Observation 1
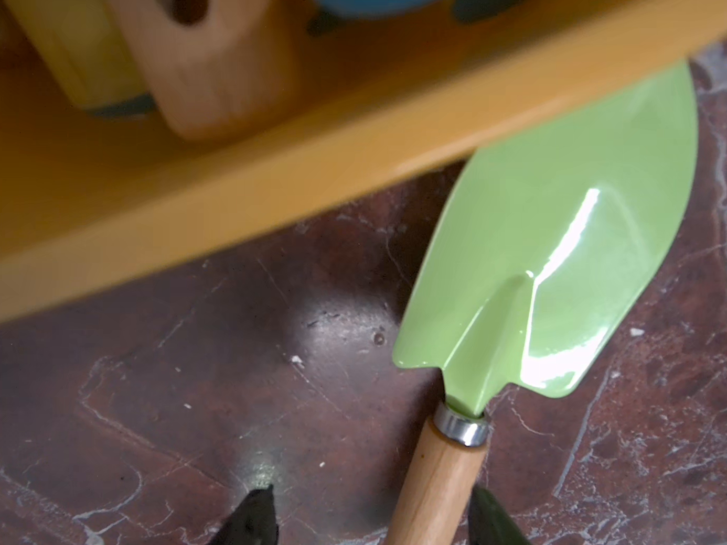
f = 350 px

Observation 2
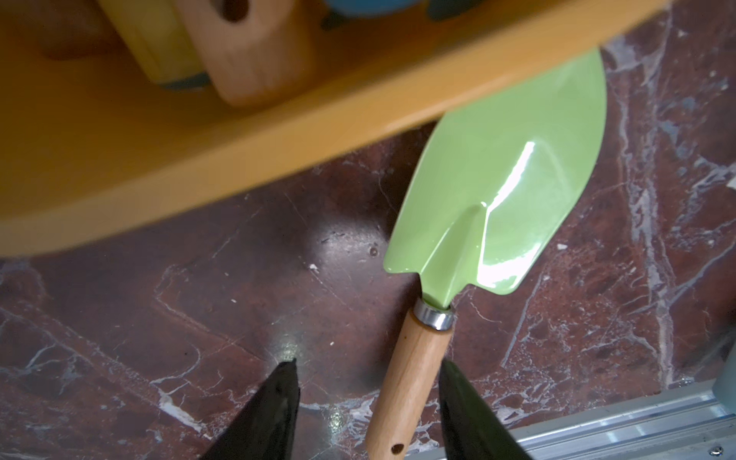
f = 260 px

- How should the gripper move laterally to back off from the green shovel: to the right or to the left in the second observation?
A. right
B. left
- B. left
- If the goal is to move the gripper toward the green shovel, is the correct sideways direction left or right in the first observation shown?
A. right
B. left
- A. right
